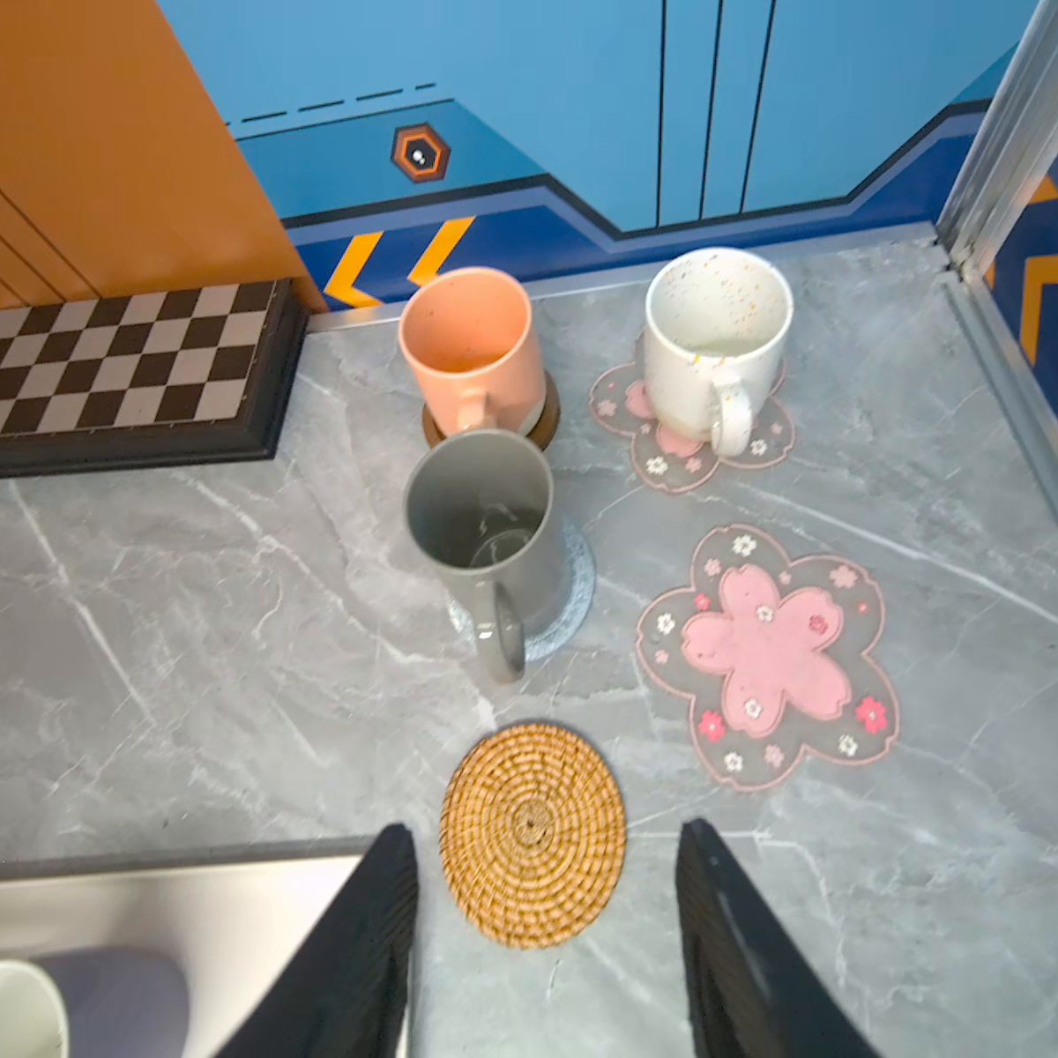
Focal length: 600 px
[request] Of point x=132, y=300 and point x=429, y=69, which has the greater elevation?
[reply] point x=429, y=69
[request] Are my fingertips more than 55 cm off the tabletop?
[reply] no
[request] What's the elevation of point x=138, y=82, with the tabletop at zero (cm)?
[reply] 18.8
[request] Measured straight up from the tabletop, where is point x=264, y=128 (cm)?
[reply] 14.5
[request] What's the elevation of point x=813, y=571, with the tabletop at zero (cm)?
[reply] 0.0
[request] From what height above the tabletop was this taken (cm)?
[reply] 38.1
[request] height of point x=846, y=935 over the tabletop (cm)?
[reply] 0.0
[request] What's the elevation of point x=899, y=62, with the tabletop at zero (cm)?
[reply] 11.3
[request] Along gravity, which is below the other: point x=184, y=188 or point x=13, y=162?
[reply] point x=184, y=188
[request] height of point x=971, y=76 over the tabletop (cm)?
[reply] 9.6
